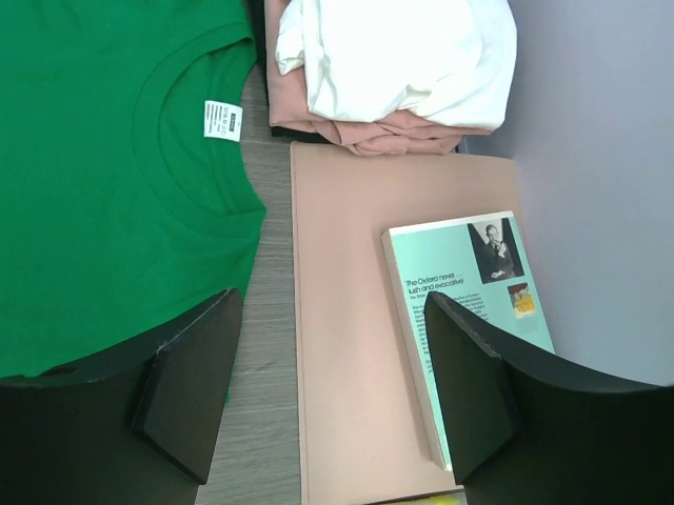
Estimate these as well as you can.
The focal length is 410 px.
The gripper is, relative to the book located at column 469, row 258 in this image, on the left.
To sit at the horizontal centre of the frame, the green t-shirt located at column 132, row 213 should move right.
